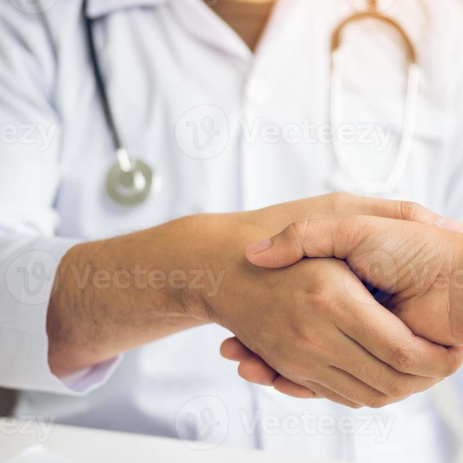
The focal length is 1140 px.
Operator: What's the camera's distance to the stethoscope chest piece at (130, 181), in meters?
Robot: 0.93 meters.
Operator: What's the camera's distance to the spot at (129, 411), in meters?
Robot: 0.94 meters.
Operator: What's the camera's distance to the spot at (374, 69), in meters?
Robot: 0.99 meters.
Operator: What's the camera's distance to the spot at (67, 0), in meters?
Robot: 0.97 meters.
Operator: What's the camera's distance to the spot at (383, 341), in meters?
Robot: 0.73 meters.
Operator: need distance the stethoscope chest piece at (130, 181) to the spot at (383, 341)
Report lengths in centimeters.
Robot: 30 centimeters.
